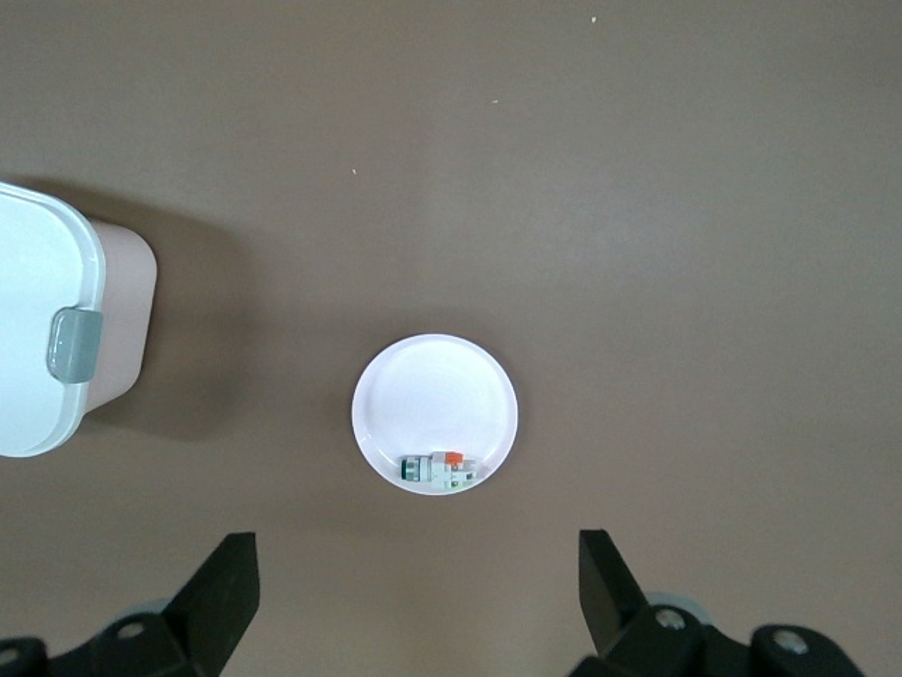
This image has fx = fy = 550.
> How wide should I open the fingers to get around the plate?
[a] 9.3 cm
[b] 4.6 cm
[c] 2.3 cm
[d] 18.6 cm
[d] 18.6 cm
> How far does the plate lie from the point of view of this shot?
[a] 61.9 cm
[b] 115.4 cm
[a] 61.9 cm
